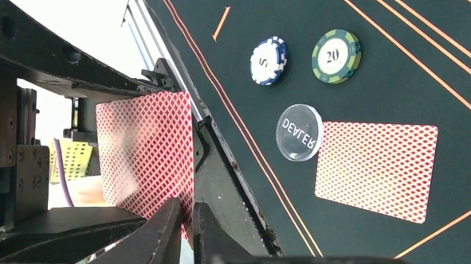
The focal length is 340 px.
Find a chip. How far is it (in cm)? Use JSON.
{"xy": [336, 53], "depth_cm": 26.1}
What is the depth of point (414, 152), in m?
0.22
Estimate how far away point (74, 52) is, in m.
0.15
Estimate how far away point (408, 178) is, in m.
0.22
